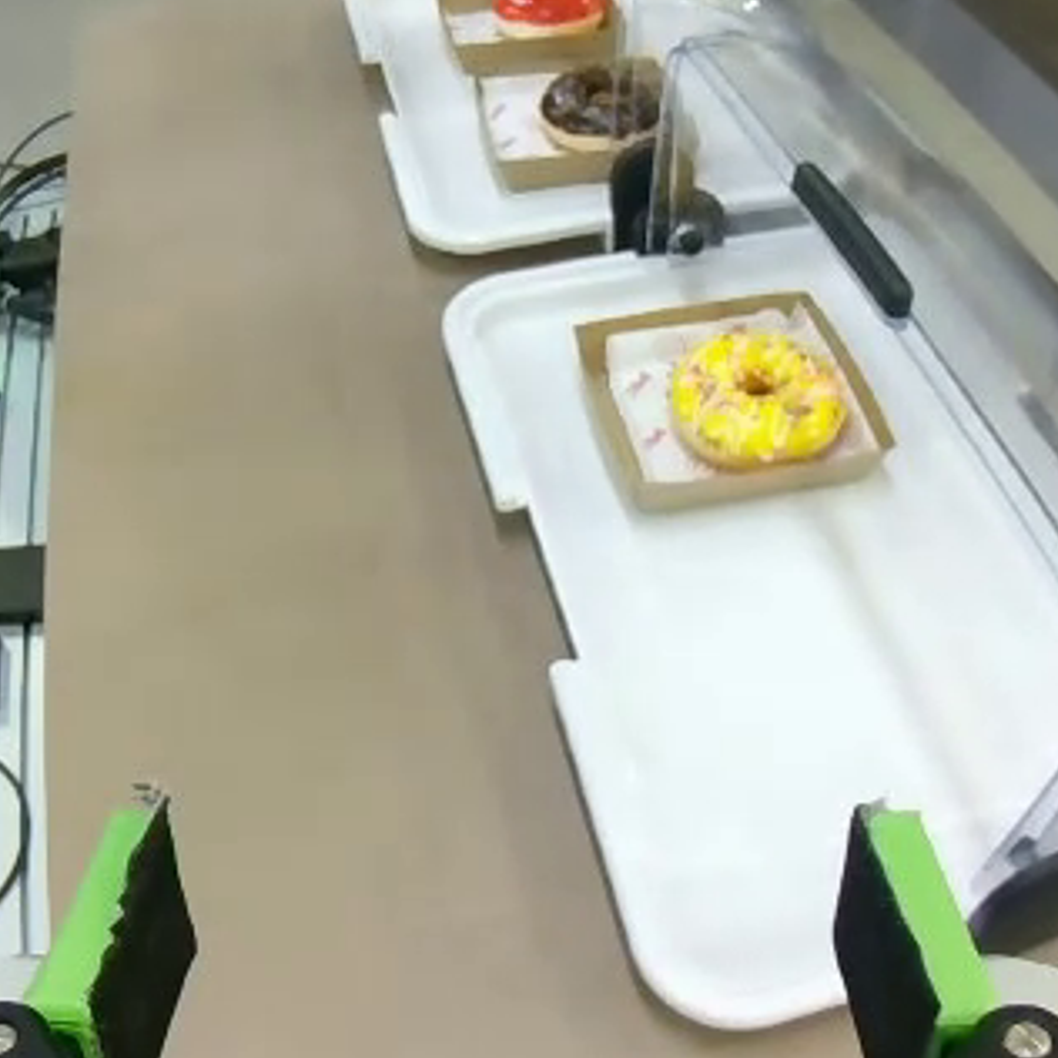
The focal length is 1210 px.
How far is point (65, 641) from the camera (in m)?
0.59
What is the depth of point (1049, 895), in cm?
41.3
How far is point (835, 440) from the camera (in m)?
0.61
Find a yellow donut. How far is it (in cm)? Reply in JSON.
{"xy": [754, 403], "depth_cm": 62.1}
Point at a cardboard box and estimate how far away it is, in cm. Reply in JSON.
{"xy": [842, 467], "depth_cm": 60.3}
